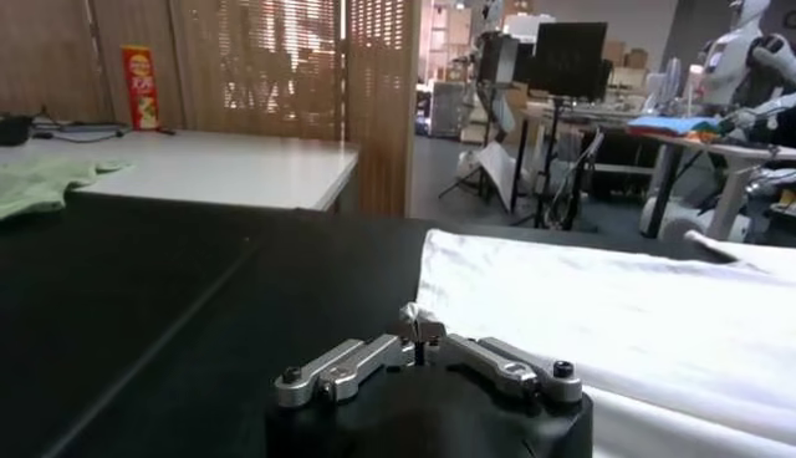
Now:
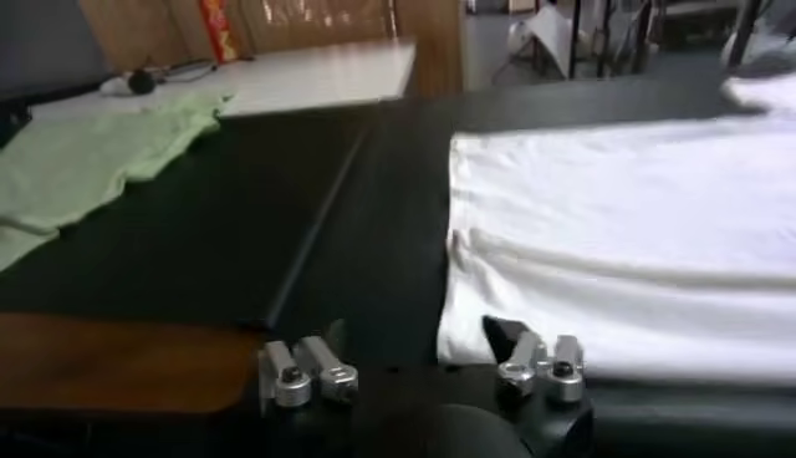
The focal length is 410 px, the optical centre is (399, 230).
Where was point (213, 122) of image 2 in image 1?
[56, 199]
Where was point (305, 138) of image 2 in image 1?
[169, 245]
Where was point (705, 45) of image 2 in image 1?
[626, 201]
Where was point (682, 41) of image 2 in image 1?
[606, 194]
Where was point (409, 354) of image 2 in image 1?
out of view
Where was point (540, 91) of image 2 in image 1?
[490, 232]
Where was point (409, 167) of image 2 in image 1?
[295, 322]
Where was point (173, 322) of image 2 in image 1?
out of view
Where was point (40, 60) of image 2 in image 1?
out of view
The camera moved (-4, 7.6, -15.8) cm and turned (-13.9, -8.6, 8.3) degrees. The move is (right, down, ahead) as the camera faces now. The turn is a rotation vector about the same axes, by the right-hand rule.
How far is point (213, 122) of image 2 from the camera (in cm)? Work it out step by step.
Match in image 1: (56, 199)
Lens distortion: small
With the camera's turn undone = (56, 199) rotated by (13.9, 8.6, -8.3) degrees = (133, 147)
Shift in x = 133 − 213 = -80 px
Pixels from centre = 133 − 399 = -266 px
Depth = (focal length × move right − pixels from centre × move ahead) ÷ shift = (410 × (-4) − (-266) × (-15.8)) ÷ (-80) = (-1640 − 4202.8) ÷ (-80) = -5842.8 ÷ (-80) = 73.0 cm
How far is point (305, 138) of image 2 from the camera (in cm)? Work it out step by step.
Match in image 1: (169, 245)
Lens distortion: small
With the camera's turn undone = (169, 245) rotated by (13.9, 8.6, -8.3) degrees = (239, 174)
Shift in x = 239 − 305 = -66 px
Pixels from centre = 239 − 399 = -160 px
Depth = (focal length × move right − pixels from centre × move ahead) ÷ shift = (410 × (-4) − (-160) × (-15.8)) ÷ (-66) = (-1640 − 2528) ÷ (-66) = -4168 ÷ (-66) = 63.2 cm
